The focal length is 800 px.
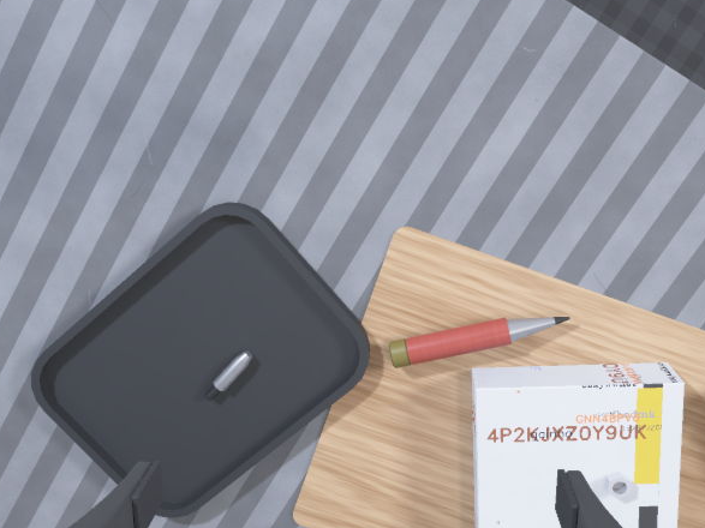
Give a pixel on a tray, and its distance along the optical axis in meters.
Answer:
(185, 341), 0.496 meters

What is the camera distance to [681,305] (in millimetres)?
469

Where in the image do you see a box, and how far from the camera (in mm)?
[574, 435], 458 mm

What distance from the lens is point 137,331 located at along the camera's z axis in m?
0.497

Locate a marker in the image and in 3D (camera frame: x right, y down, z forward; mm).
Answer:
[466, 340], at (67, 45, 467)

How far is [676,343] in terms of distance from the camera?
0.474m

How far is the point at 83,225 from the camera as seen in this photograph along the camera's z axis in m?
0.487

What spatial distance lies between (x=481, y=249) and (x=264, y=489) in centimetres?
21.1

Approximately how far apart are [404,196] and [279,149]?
0.077m

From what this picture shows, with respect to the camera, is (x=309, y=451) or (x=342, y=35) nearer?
(x=342, y=35)

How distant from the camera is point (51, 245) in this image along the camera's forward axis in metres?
0.492

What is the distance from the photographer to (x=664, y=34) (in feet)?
3.696

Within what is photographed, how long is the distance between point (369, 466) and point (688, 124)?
0.926 ft

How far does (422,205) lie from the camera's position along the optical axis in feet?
1.534

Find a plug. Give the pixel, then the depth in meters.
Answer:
(229, 375), 0.489 meters

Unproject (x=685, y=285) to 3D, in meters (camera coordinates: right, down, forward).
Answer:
(0.197, 0.012, 0.466)

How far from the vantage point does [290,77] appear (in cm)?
45.6

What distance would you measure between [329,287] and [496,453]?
0.139 meters

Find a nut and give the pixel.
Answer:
(617, 491)

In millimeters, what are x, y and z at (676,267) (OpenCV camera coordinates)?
(191, 2, 464)
